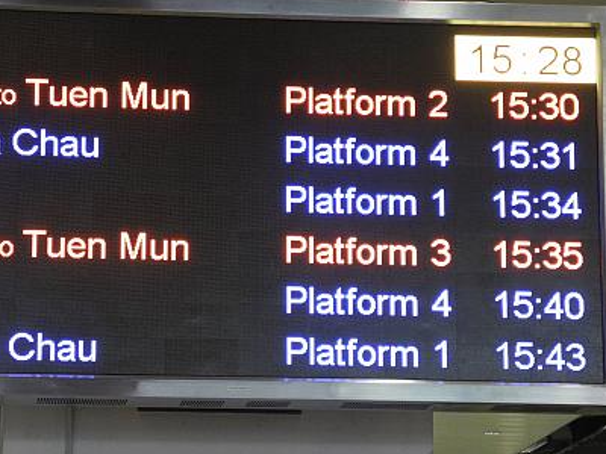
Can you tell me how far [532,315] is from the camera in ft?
15.0

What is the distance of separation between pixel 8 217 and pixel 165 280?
42 cm

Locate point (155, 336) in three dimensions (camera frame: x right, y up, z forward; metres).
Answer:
(-0.36, -0.27, 4.46)

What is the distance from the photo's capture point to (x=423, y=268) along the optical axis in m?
4.59

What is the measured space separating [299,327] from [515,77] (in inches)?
36.0

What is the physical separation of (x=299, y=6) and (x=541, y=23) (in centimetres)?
65

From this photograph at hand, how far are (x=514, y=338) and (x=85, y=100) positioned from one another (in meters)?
1.23

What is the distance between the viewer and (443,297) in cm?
457

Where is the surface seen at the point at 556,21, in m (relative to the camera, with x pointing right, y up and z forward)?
(0.68, 0.55, 4.88)

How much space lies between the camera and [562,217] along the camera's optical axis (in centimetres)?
468

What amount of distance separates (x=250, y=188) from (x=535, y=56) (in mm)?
866

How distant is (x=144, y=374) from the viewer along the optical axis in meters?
4.41

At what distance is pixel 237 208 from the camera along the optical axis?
4.59 metres

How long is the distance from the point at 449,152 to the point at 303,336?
636 millimetres

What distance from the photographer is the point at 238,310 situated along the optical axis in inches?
177

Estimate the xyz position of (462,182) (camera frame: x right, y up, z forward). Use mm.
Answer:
(408, 114, 4675)

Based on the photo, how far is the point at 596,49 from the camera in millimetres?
4881

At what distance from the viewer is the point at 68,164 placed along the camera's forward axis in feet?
14.9
